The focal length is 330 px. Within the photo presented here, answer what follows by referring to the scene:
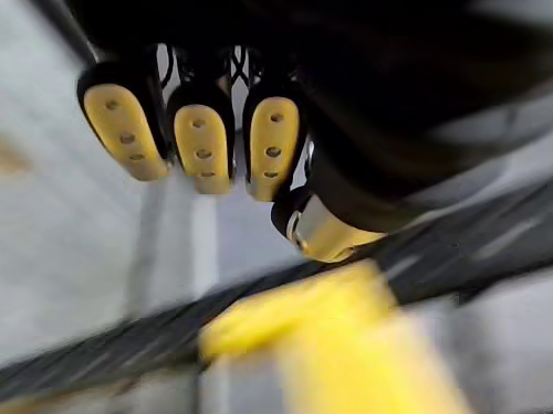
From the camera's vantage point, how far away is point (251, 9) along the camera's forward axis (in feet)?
0.217

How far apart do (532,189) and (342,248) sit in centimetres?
15.2

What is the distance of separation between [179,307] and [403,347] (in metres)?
0.157

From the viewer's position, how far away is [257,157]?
0.328 feet

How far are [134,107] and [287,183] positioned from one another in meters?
0.052

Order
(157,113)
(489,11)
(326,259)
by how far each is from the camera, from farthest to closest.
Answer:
(326,259) → (157,113) → (489,11)

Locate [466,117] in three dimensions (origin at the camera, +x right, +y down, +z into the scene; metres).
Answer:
(0.030, -0.014, 0.057)

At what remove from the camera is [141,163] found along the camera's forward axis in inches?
3.97

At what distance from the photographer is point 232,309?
214mm

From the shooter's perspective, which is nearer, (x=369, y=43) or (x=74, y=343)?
(x=369, y=43)

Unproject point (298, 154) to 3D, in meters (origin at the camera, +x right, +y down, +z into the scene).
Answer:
(0.006, -0.015, 0.101)

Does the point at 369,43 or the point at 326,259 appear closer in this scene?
the point at 369,43

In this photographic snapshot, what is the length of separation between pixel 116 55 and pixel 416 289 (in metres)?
0.175

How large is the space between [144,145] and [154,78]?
0.018 metres

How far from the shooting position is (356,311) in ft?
0.554

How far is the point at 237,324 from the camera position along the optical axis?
18.4 centimetres

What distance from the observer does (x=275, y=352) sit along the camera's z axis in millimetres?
175

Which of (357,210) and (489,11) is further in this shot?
(357,210)

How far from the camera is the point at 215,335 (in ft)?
0.606

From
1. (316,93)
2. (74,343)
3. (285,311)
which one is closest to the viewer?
(316,93)

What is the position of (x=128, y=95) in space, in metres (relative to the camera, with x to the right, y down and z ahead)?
(-0.035, -0.026, 0.080)

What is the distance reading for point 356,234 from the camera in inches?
3.61

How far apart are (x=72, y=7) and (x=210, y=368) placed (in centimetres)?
20.3
